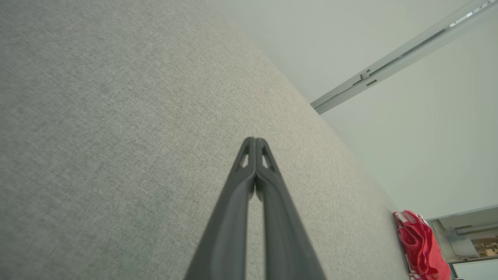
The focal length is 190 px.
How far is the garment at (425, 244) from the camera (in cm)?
39.7
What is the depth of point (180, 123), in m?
0.169
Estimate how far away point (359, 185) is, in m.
0.389
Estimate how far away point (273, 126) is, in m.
0.264
